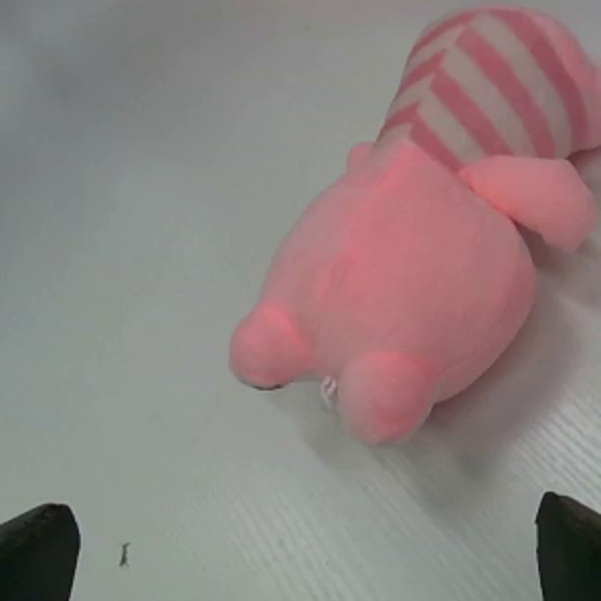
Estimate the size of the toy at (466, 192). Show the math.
Real size ≈ 17.1 cm
Edge pixels: (333, 392), (571, 35)
Size in the image = √((571 - 333)² + (392 - 35)²) = 429 px
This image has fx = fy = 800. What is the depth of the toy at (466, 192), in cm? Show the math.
Distance from the camera = focal length · real size / size in the image = 800 · 17.1 / 429 = 31.9 cm
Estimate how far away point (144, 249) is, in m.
0.48
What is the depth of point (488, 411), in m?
0.34
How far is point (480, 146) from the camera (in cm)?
31.8
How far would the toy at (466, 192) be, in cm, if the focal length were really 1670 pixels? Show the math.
Distance from the camera = focal length · real size / size in the image = 1670 · 17.1 / 429 = 66.6 cm
